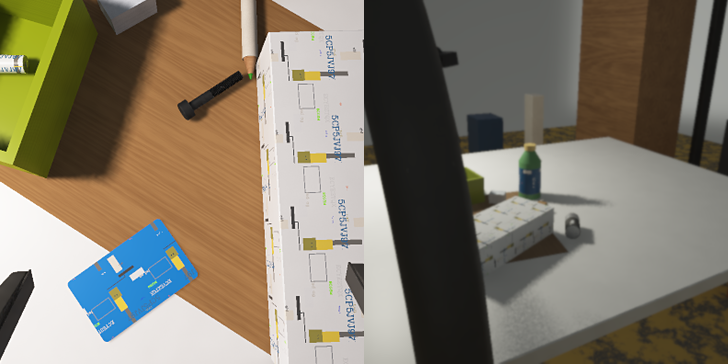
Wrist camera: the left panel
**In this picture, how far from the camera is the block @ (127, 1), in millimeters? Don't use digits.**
three hundred thirty-four millimetres

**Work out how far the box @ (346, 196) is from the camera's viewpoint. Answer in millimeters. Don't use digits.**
two hundred seventy-nine millimetres

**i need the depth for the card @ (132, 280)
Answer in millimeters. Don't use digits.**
three hundred thirty-two millimetres

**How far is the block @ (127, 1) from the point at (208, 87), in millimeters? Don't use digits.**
ninety-two millimetres

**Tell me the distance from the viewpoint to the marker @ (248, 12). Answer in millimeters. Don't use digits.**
three hundred forty-five millimetres

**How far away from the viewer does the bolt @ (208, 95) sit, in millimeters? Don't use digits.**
three hundred thirty-eight millimetres

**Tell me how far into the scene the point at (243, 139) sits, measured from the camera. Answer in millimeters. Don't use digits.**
three hundred forty-five millimetres

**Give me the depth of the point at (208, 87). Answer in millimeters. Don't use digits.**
three hundred fifty-one millimetres

